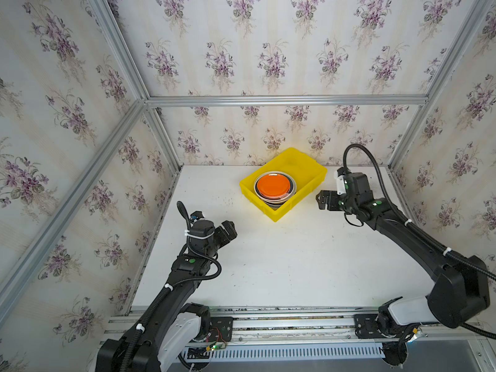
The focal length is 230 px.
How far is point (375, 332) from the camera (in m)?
0.735
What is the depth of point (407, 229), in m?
0.520
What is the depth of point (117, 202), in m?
0.820
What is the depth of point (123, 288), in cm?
83.4
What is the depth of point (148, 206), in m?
1.011
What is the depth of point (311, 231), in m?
0.988
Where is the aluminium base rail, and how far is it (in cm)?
(265, 333), 73.8 cm
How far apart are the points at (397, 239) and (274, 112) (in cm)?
76.3
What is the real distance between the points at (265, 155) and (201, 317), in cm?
82.5
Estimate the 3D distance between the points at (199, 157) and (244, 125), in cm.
32.2
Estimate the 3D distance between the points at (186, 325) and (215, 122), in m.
0.872
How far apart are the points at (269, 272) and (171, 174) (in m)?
0.768
